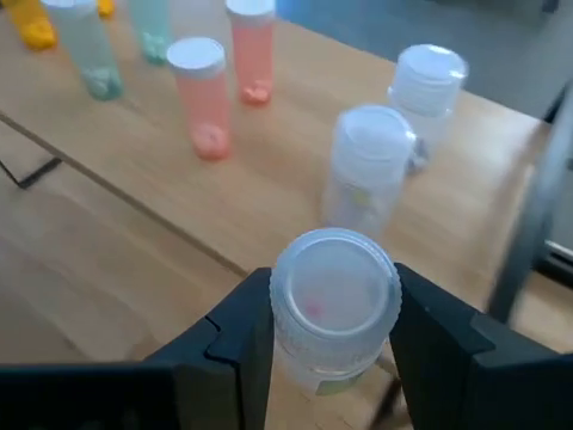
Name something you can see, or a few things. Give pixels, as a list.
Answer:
- clear medicine bottle (336, 298)

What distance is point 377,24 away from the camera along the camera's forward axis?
88.21 inches

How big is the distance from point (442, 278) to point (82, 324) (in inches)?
11.00

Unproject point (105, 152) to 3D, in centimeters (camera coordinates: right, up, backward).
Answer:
(-10.5, 3.7, -22.6)

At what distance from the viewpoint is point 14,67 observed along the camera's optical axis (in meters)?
0.270

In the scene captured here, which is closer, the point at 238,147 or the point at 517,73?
the point at 238,147

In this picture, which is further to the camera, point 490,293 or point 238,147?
point 238,147

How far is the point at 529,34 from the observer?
2.217 meters

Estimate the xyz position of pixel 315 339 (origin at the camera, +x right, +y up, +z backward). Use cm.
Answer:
(0.6, -2.8, -8.5)

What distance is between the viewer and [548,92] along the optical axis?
6.250 ft

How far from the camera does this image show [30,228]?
14.41 inches

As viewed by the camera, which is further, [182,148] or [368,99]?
[368,99]

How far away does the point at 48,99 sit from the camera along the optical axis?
0.824 feet

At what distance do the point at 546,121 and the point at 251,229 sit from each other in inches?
8.28

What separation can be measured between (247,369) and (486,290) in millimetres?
153

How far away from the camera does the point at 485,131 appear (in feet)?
0.800

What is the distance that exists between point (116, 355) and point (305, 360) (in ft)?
0.857

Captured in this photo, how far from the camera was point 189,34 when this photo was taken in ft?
0.978
